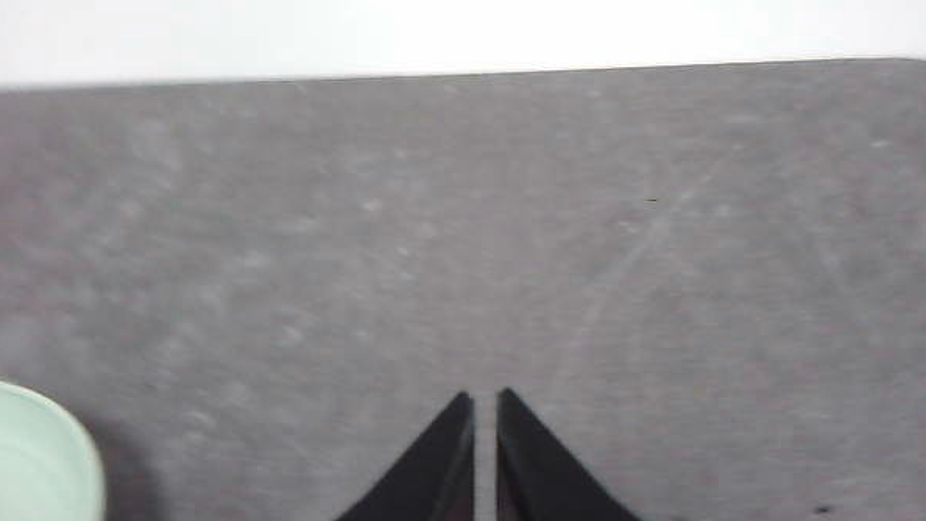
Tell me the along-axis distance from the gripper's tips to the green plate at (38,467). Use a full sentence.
The forward offset of the green plate from the gripper's fingertips along the gripper's pointing direction is 110 mm.
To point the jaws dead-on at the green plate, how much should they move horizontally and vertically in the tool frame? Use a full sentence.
You point straight at the green plate after moving 165 mm to the left and 99 mm down.
